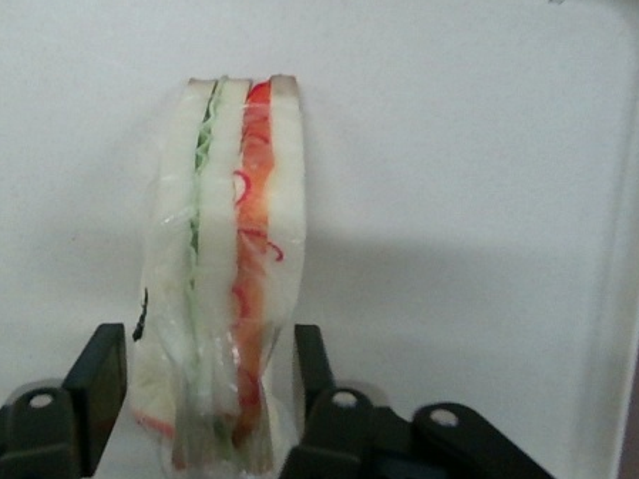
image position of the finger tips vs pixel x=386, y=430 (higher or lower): higher
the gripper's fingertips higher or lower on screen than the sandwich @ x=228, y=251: lower
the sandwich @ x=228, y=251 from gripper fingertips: 3.0 cm
